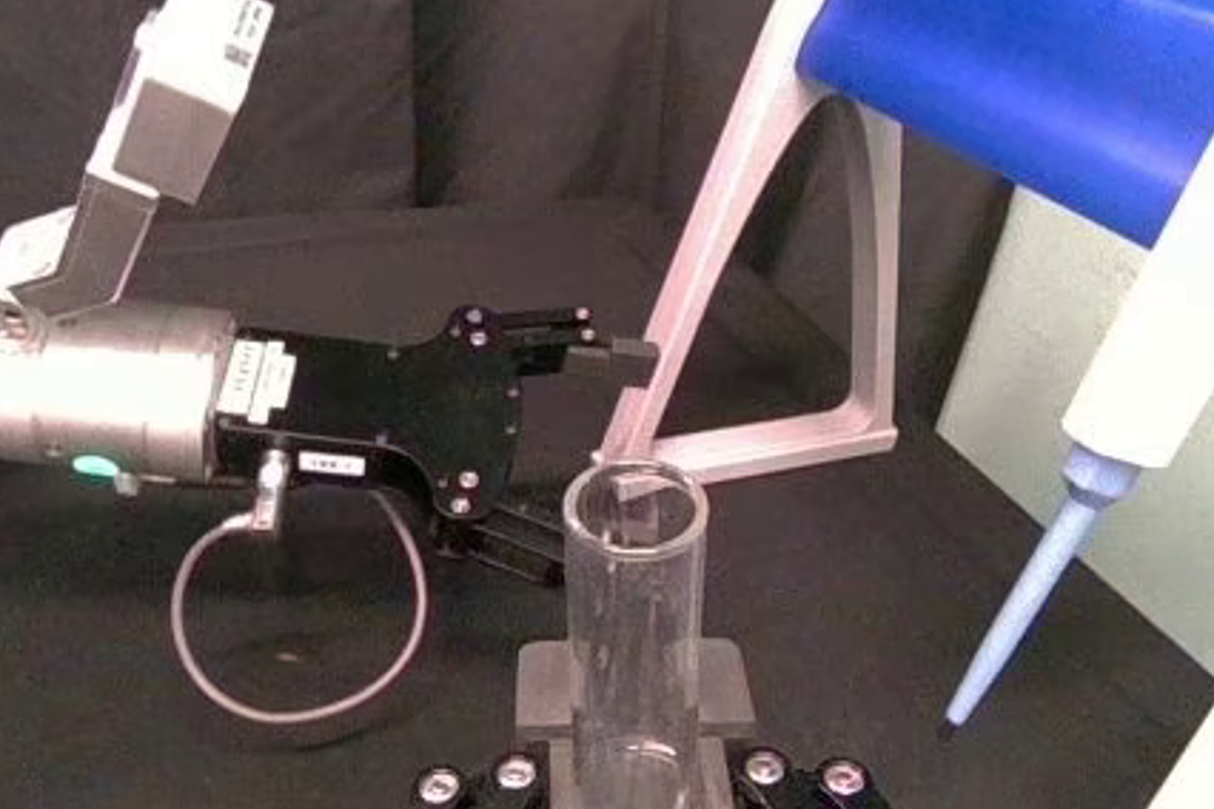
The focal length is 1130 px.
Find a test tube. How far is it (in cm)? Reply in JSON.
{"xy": [634, 508], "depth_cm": 13.7}
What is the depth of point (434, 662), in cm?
42.8
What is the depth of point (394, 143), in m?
0.799
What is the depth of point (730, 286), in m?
0.745
